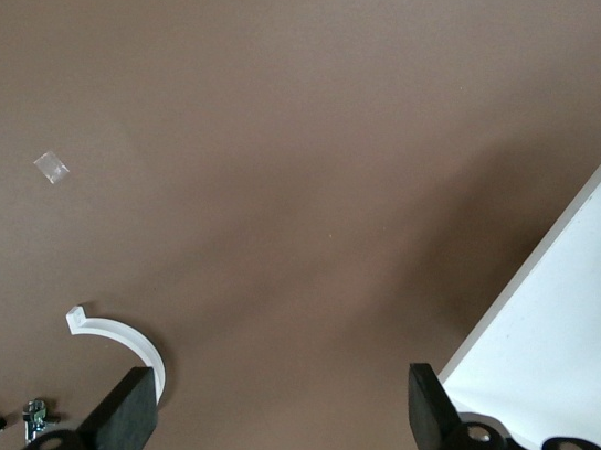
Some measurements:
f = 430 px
Distance from the claw tips to the white curved plastic clip located at 83,324 is estimated at 42.7 centimeters.
